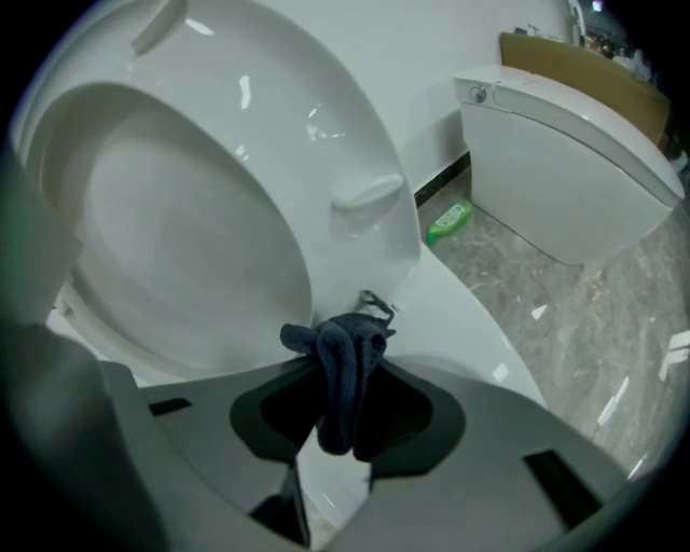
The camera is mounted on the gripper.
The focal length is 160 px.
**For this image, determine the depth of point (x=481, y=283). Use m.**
0.468 m.

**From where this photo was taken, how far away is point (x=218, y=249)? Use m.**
0.115 m.

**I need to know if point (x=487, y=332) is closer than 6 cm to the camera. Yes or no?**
No.

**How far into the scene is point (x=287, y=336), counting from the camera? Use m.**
0.101 m.

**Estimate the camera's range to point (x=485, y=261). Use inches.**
19.0 in.

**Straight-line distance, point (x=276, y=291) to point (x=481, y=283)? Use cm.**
61.4 cm.

